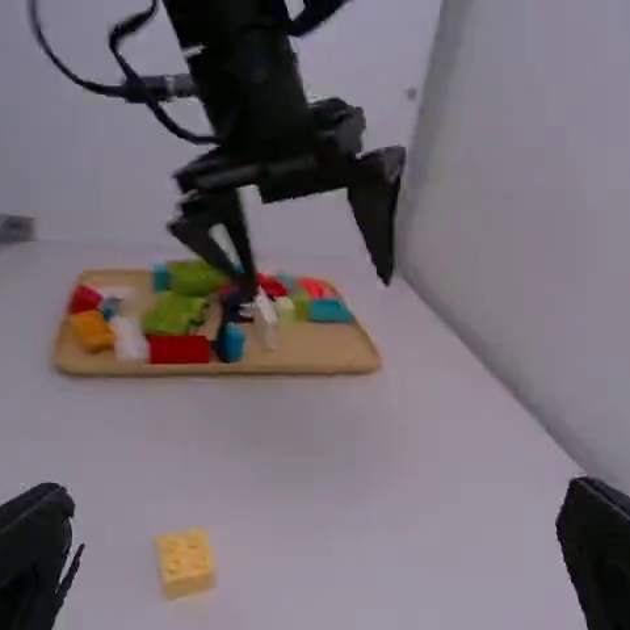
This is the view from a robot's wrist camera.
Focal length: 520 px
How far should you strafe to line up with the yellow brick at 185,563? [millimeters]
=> 88 mm left
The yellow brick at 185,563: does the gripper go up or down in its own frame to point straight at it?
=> down
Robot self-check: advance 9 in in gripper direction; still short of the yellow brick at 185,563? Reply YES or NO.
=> NO
